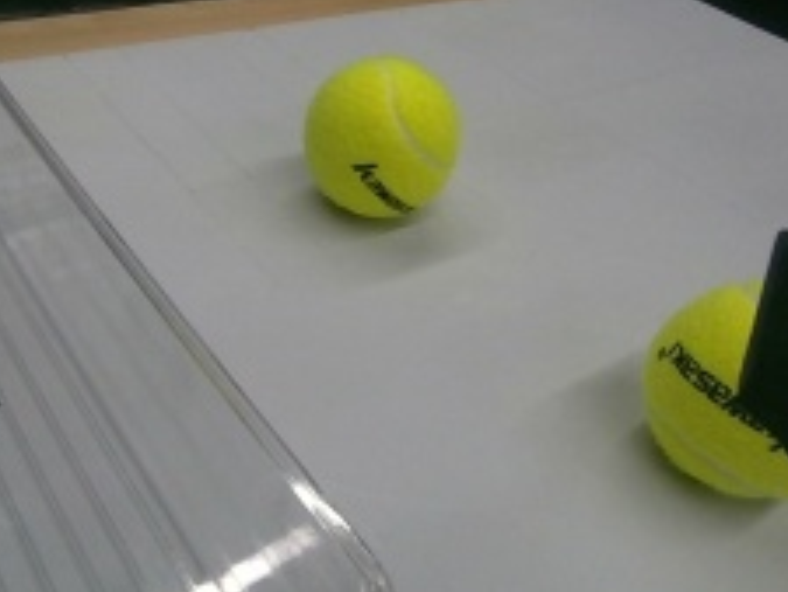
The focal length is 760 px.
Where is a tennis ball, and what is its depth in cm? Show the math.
Pixel: (383, 110)
Edges: (381, 57), (381, 215)
Apparent span = 215 - 57 = 158 px
Real span ≈ 6.3 cm
Distance from the camera = focal length × real span / apparent span = 760 × 6.3 / 158 = 30.3 cm
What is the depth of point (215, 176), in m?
0.343
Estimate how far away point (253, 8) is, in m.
0.541
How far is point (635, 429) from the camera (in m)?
0.258
